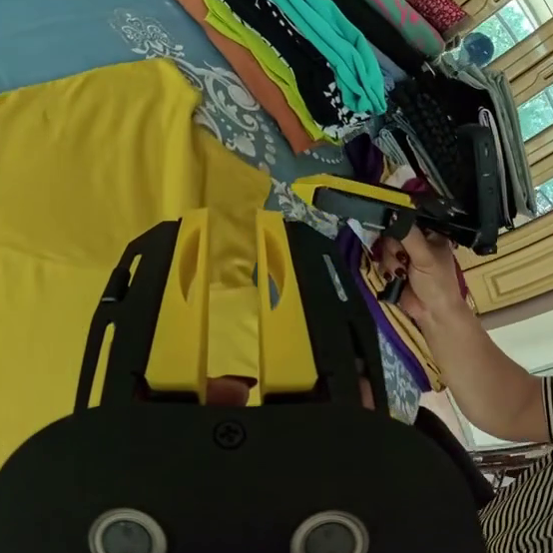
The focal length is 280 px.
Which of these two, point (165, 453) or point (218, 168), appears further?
point (218, 168)

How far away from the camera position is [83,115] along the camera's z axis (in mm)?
275

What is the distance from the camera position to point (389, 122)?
90.9cm

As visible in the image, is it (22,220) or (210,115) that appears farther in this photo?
(210,115)

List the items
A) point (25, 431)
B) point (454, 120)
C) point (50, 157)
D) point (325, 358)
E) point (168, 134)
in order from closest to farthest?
1. point (325, 358)
2. point (25, 431)
3. point (50, 157)
4. point (168, 134)
5. point (454, 120)

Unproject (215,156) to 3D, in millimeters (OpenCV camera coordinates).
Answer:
(-97, -193, 417)

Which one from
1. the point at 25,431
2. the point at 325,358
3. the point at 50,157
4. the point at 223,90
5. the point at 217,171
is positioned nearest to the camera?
the point at 325,358

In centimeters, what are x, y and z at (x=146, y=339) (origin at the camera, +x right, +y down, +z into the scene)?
(-3.4, 1.8, 7.0)

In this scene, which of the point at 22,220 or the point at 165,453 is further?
the point at 22,220

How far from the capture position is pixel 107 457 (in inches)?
1.77

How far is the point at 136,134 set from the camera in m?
0.33

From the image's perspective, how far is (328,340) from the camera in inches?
3.07

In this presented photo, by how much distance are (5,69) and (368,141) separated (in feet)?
2.83

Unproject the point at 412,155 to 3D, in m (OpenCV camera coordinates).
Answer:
(0.498, -0.402, 0.880)

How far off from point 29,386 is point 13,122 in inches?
12.26

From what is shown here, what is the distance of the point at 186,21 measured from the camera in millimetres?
457

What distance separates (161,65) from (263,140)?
24.4cm

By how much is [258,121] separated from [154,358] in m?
0.56

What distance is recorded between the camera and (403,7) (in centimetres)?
64.3

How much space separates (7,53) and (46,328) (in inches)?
16.02

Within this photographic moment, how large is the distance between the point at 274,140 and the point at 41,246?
1.530ft

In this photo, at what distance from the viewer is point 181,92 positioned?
1.236ft

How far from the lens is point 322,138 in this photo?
522 millimetres
